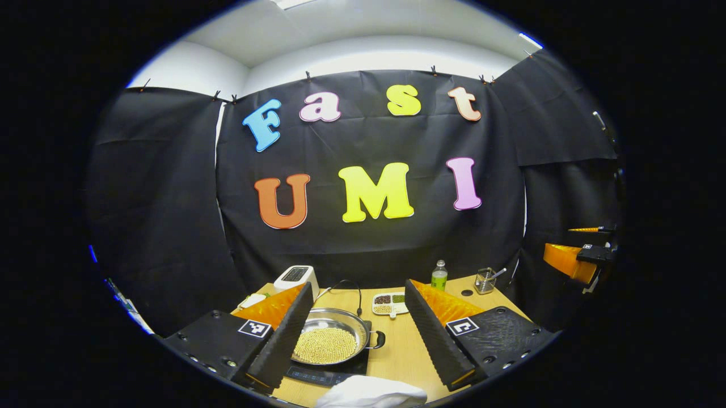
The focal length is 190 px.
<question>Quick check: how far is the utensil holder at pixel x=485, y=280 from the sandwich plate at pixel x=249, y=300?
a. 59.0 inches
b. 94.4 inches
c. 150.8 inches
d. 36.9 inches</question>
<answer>d</answer>
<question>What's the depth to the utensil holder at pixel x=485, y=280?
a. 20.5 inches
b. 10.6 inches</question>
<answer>a</answer>
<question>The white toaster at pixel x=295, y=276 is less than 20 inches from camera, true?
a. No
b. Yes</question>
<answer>a</answer>
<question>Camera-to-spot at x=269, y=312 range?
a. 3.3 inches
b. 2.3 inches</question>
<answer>a</answer>
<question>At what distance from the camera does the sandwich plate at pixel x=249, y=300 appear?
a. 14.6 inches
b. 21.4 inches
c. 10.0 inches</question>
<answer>b</answer>
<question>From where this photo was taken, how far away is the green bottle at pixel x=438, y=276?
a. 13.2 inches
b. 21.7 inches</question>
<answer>b</answer>
